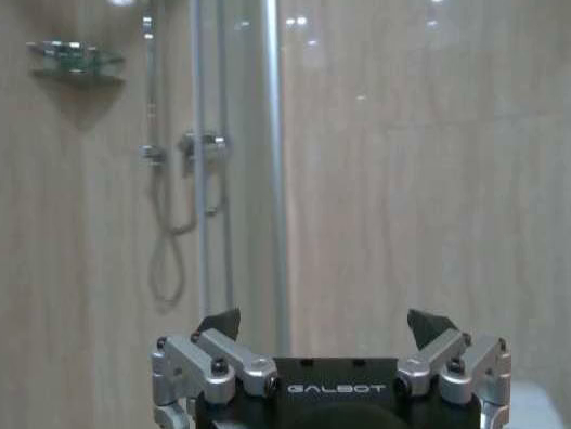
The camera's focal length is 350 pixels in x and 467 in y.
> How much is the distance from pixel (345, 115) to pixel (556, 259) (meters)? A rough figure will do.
0.7m
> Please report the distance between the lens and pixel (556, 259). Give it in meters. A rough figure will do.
1.0m
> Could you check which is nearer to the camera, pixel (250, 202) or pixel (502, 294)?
pixel (502, 294)
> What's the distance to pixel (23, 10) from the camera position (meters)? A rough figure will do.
1.3m
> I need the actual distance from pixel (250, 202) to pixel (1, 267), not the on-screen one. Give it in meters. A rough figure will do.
0.8m
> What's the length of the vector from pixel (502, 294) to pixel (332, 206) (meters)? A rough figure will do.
0.6m
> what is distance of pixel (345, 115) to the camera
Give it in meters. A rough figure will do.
1.2m
